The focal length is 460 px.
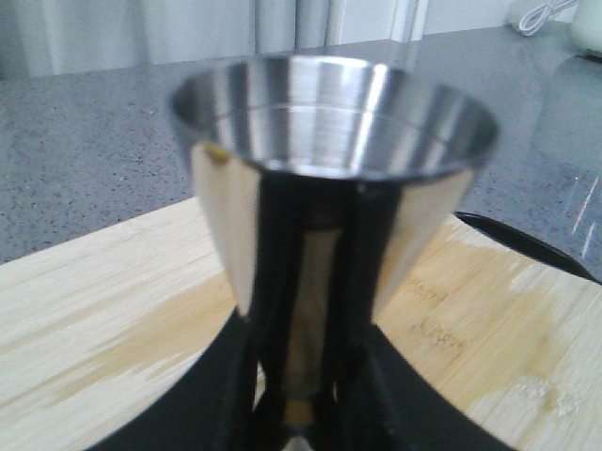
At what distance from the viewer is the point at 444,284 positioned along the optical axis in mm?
217

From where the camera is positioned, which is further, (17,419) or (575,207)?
(575,207)

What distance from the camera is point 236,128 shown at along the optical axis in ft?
0.292

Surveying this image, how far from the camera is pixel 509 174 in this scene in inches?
14.46

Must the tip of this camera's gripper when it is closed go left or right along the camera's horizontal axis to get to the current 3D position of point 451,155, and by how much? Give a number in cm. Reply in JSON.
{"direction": "right", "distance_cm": 3.1}

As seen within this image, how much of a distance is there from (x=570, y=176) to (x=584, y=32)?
1.625ft

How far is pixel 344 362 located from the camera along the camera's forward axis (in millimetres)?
96

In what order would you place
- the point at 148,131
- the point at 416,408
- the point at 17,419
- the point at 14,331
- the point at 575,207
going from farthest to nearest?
the point at 148,131 → the point at 575,207 → the point at 14,331 → the point at 17,419 → the point at 416,408

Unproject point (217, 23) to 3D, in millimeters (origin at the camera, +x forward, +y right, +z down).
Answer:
(564, -101, -221)

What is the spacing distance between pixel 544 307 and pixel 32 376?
20.6 cm

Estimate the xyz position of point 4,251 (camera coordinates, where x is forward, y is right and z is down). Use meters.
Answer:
(0.238, -0.151, 0.023)

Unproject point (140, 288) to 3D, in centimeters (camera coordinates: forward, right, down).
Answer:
(19.8, -6.8, 3.5)

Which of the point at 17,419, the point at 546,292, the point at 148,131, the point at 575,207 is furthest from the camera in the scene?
the point at 148,131

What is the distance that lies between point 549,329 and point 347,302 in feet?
0.522

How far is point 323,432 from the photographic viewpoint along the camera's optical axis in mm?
109

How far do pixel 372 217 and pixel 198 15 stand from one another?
556mm

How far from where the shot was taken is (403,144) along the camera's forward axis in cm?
10.0

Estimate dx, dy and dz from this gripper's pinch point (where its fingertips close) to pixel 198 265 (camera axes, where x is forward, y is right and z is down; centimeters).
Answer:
(9.7, -4.7, -0.6)

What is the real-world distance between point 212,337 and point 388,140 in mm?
56

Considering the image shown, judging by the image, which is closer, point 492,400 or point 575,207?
point 492,400

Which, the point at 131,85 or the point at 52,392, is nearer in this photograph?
the point at 52,392

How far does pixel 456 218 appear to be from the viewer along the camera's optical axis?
0.268 meters

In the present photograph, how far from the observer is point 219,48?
1.901 feet

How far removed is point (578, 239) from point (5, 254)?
330 mm

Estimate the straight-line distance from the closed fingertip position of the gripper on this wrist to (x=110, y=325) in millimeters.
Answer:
98

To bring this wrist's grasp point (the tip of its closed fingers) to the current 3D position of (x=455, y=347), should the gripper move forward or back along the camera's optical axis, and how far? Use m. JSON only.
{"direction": "forward", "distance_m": 0.068}

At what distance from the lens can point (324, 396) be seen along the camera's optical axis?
0.104 m
